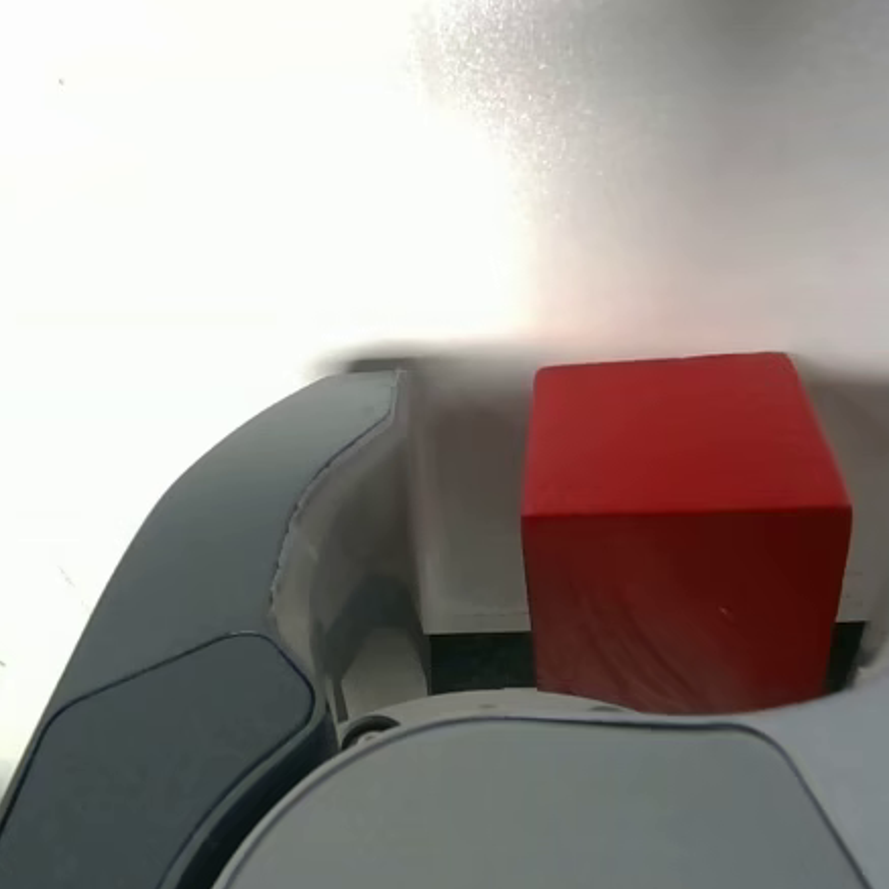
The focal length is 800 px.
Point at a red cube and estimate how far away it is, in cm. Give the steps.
Pixel: (682, 513)
Opposite edges: (521, 532), (849, 532)
Size in pixels = 849 − 521 = 328 px
True size ≈ 3.9 cm
Distance from the camera = focal length × true size / size in pixels = 800 × 3.9 / 328 = 9.5 cm
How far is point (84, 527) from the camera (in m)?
0.177
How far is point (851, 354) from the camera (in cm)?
12.3
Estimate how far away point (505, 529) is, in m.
0.156
